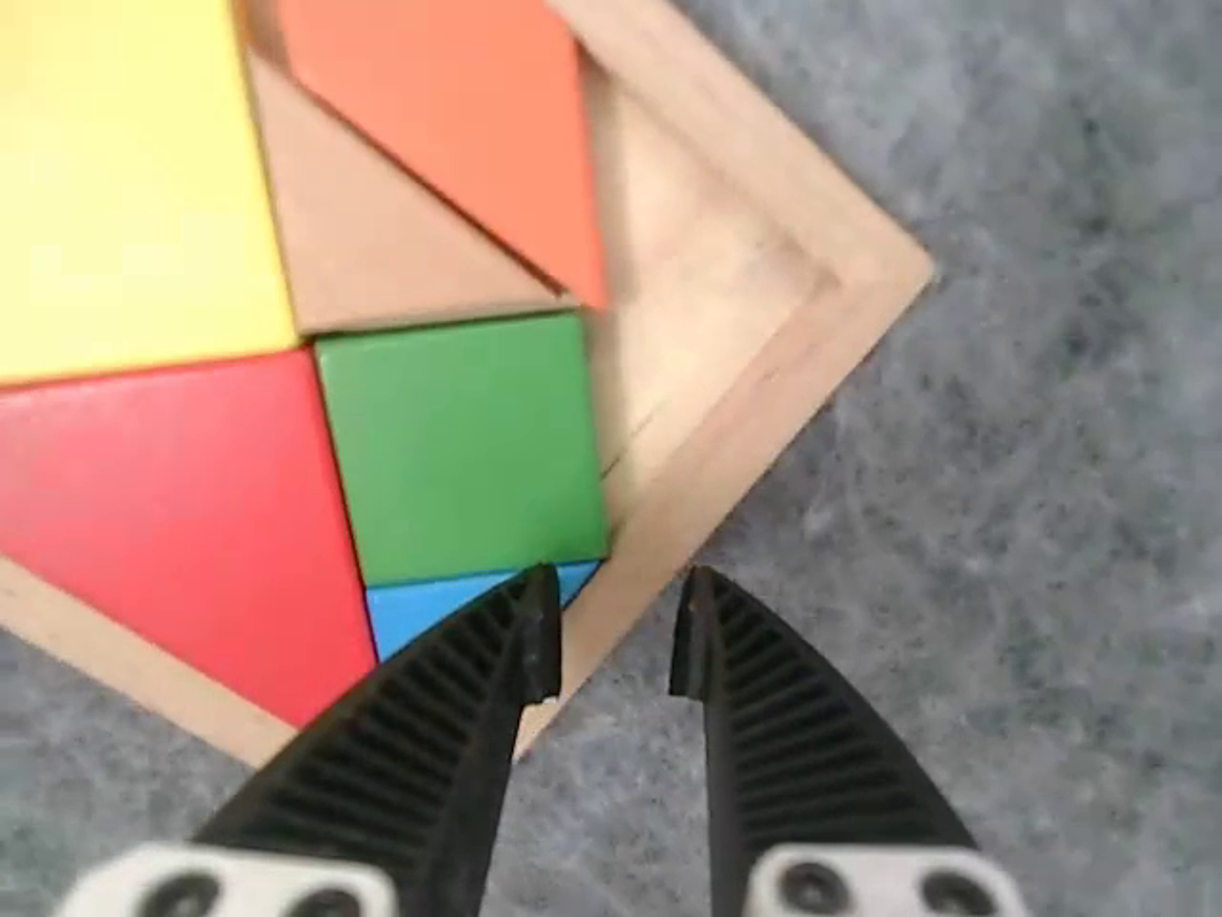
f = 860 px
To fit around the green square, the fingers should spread 35 millimetres.
